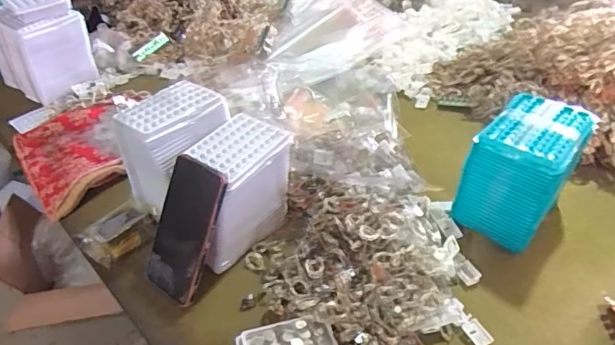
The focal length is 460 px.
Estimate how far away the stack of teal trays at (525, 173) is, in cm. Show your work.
Opposite edges: (553, 99), (481, 234)
True size ~ 19.3 cm
Size in pixels = sqrt((553 - 481)**2 + (234 - 99)**2) = 153 px
Distance from the camera = focal length * true size / size in pixels = 460 * 19.3 / 153 = 58.0 cm
